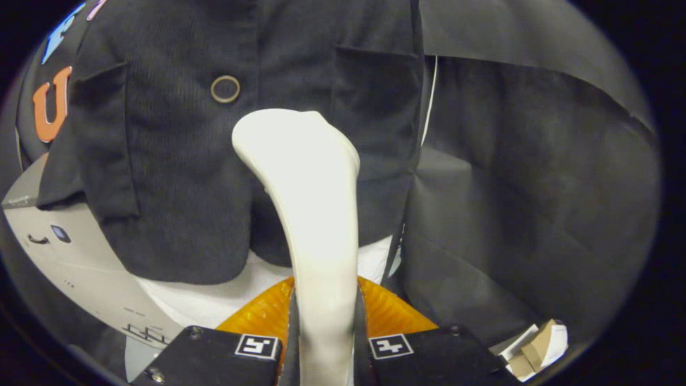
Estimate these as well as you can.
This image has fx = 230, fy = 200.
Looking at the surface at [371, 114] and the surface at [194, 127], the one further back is the surface at [371, 114].
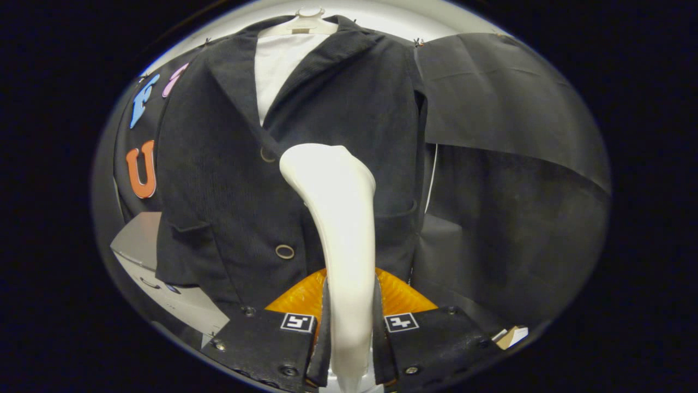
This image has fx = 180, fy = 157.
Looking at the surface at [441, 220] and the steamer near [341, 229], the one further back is the surface at [441, 220].
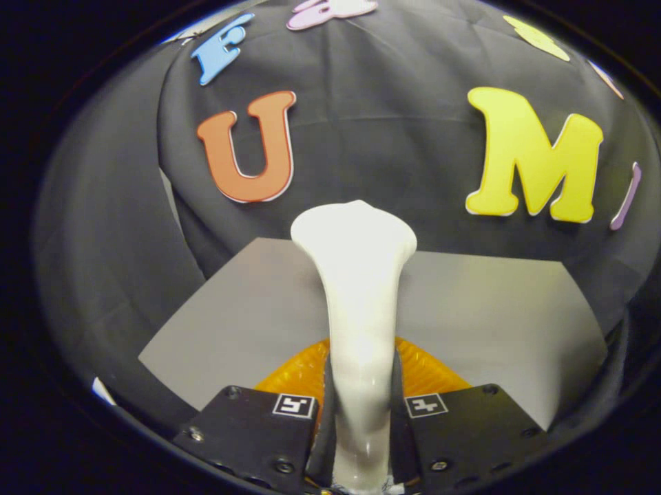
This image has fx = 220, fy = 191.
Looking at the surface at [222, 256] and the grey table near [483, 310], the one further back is the surface at [222, 256].
